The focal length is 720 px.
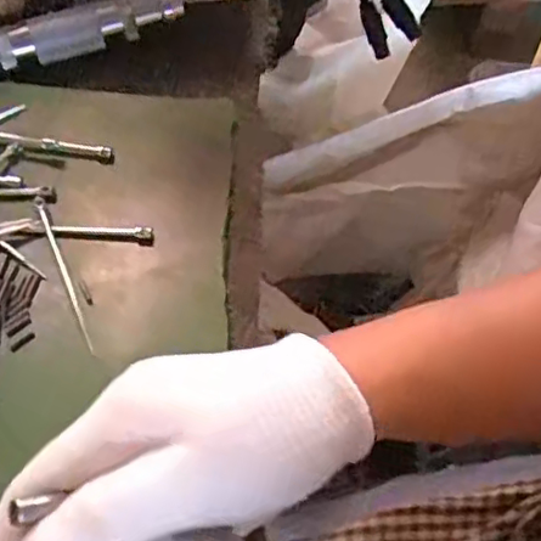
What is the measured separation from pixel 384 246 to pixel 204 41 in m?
0.375

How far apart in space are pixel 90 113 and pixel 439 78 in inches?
37.94

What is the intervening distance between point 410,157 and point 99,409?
476mm

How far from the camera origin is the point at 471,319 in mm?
295

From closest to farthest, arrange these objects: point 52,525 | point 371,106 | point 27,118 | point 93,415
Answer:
point 52,525 < point 93,415 < point 27,118 < point 371,106

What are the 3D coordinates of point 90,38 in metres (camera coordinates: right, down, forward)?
(-0.106, -0.137, 0.412)

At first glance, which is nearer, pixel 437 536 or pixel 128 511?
pixel 128 511

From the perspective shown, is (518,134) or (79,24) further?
(518,134)

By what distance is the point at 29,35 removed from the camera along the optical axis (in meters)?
0.401

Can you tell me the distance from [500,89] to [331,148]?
14.4 cm

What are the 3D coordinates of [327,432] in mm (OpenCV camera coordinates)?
(18, 52, 236)

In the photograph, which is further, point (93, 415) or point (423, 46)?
point (423, 46)

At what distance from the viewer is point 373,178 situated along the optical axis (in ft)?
2.183

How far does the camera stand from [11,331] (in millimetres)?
326

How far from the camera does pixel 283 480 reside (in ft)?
0.762

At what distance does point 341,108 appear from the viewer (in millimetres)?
622

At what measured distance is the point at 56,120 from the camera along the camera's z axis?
0.389 m

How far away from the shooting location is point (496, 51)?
48.10 inches

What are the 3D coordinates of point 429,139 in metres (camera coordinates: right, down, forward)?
(0.141, -0.117, 0.640)

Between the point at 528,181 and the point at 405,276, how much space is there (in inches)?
6.12

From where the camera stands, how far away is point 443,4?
1138 millimetres

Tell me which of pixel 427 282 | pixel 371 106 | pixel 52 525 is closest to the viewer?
pixel 52 525

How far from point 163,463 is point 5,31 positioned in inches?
11.47
